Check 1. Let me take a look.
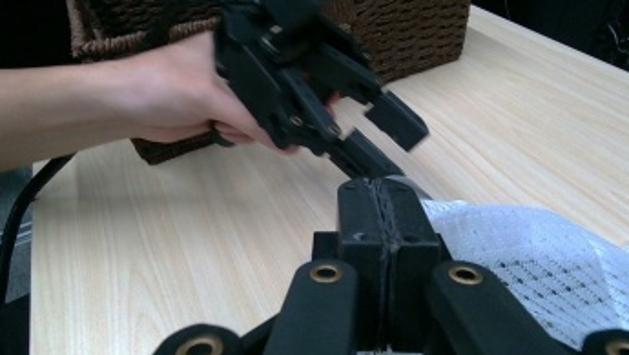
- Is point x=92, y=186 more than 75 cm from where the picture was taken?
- no
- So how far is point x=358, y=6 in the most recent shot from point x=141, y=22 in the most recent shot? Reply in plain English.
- approx 31.6 cm
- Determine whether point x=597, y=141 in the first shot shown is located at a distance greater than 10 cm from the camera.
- yes
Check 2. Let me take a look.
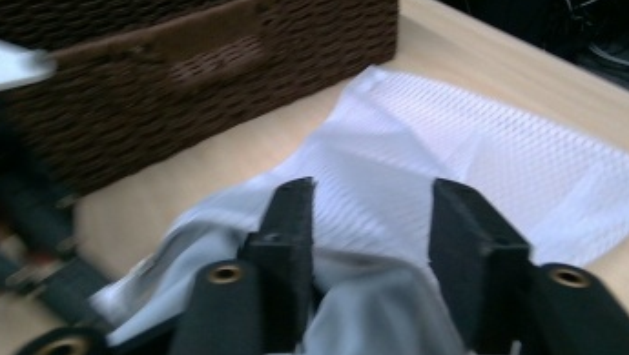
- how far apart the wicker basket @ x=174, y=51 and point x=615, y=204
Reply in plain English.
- It's about 34.3 cm.
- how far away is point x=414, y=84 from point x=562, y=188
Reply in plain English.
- I'd say 16.1 cm.
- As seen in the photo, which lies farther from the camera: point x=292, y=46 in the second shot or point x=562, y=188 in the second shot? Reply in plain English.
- The more distant is point x=292, y=46 in the second shot.
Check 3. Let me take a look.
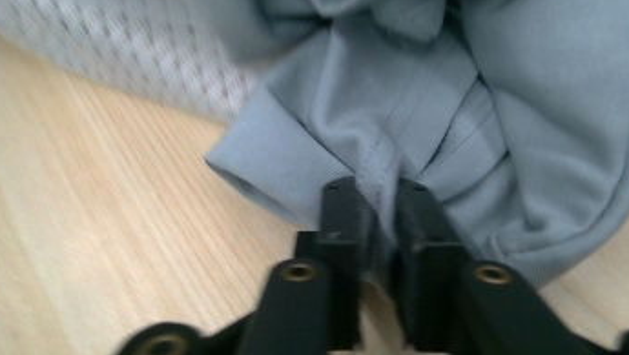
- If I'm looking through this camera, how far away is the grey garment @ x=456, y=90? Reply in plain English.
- It's roughly 10.3 cm from the lens.
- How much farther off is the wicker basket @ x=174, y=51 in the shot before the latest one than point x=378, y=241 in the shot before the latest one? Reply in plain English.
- That's about 4.2 cm.
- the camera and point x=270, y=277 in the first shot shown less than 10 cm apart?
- no
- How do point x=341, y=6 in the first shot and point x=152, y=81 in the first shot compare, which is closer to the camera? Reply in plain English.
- It's point x=152, y=81 in the first shot.
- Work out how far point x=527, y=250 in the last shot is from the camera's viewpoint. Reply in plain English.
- About 8.4 cm from the camera.
